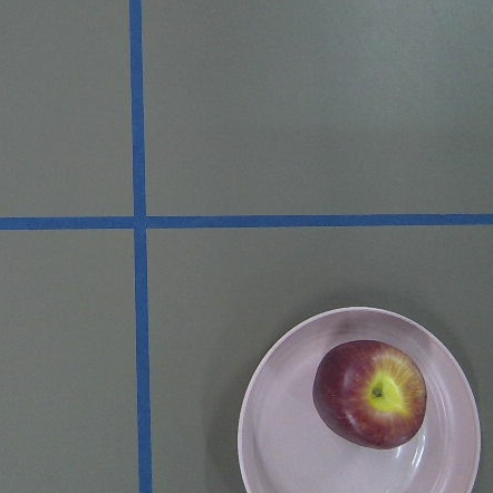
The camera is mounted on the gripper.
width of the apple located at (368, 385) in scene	8 centimeters.
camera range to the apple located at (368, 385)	37 centimeters.
